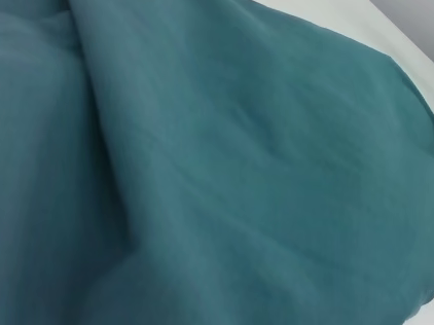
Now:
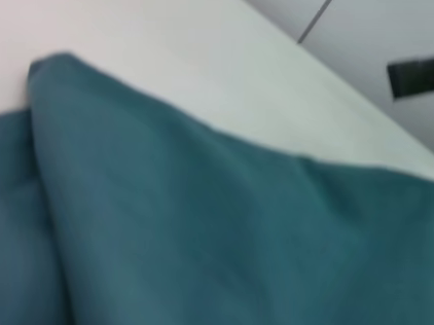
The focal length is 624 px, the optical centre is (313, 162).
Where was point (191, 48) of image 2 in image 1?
out of view
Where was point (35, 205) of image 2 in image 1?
[65, 34]
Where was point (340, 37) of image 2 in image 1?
out of view
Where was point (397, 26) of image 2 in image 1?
out of view
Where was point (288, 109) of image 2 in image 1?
[299, 2]
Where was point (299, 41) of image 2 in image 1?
out of view
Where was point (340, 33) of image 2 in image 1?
out of view
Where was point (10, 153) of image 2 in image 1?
out of view
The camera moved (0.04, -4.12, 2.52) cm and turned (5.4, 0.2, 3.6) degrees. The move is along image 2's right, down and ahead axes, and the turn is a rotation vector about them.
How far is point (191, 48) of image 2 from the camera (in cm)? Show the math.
Match in image 1: out of view, so can't triangulate
Depth ≈ 51.5 cm
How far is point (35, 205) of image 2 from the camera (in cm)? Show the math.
Match in image 1: (65, 34)
Lens distortion: small
Corrected for the turn = (65, 34) rotated by (-5.4, -0.2, -3.6) degrees = (60, 110)
Parallax in y = 110 - 205 = -95 px
Pixels from centre = 110 - 162 = -52 px
Depth = (focal length * move down - pixels from centre * move ahead) / parallax = (624 * (-4.12) - (-52) * 2.52) / (-95) = (-2570.88 - (-131.04)) / (-95) = -2439.84 / (-95) = 25.7 cm
